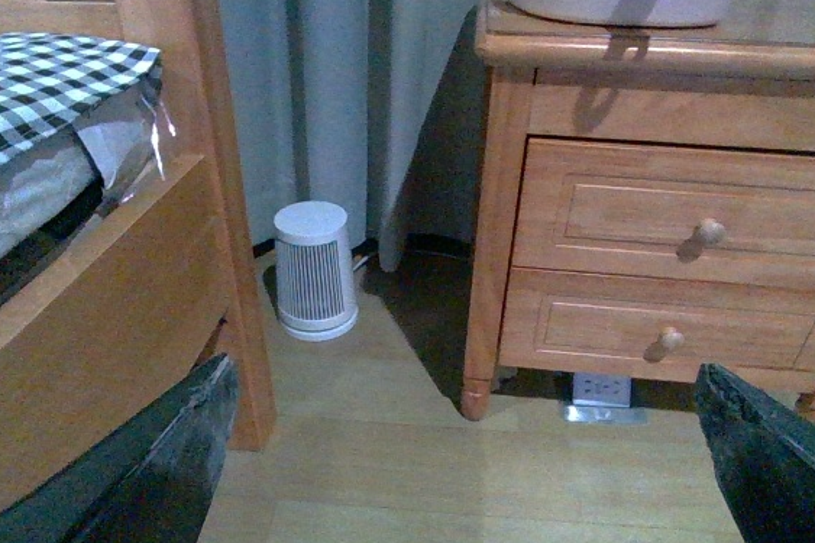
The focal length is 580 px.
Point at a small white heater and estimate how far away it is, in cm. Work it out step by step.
Position in the image: (314, 270)
Opposite edges: (304, 201), (321, 340)
Span in the image = sqrt((321 - 304)**2 + (340 - 201)**2) = 140 px
True span ~ 21.8 cm
Distance = focal length * true span / span in the image = 580 * 21.8 / 140 = 90.3 cm
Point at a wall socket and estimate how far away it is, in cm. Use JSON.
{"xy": [601, 388], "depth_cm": 80.5}
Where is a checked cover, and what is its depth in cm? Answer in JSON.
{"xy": [31, 83], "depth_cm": 34.6}
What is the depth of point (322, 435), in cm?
75.9
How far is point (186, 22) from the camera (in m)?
0.437
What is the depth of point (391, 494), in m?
0.690
